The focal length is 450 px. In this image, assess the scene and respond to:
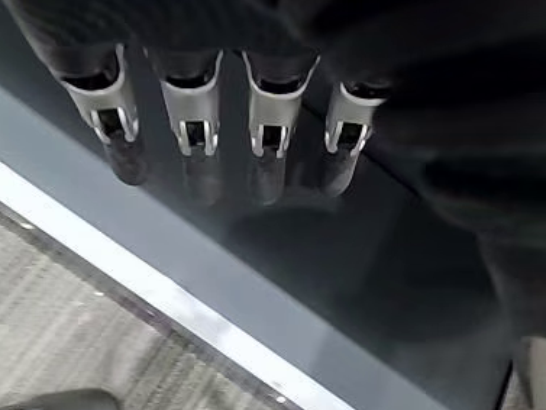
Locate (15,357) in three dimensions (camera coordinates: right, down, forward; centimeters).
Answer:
(-27.9, 16.3, 45.9)

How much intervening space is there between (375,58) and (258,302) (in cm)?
37.2

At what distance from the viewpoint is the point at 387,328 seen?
18.40 inches

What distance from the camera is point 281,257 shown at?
0.453m

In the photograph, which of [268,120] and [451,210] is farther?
[268,120]

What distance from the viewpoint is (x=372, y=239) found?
50.4 cm

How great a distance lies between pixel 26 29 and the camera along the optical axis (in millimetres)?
85

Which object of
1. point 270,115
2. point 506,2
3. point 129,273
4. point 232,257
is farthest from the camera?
point 232,257

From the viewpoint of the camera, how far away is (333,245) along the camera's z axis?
481mm

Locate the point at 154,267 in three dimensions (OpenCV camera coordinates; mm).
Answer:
(-105, 55, 390)

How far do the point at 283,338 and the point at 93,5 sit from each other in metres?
0.376

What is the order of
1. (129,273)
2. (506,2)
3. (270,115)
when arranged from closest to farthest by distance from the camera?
1. (506,2)
2. (270,115)
3. (129,273)

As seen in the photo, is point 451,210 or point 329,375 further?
point 329,375

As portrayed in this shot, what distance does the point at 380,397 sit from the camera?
16.92 inches

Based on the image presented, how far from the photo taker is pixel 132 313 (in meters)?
0.511

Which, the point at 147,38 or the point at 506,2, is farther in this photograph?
the point at 147,38

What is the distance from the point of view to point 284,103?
15.5cm

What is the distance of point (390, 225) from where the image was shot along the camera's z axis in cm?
52.1

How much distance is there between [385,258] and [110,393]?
338 mm

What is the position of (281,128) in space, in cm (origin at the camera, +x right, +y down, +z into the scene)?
(0.3, -2.7, 16.8)

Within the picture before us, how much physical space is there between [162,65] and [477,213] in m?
0.099

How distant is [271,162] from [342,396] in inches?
12.28

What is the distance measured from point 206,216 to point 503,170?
0.383 meters
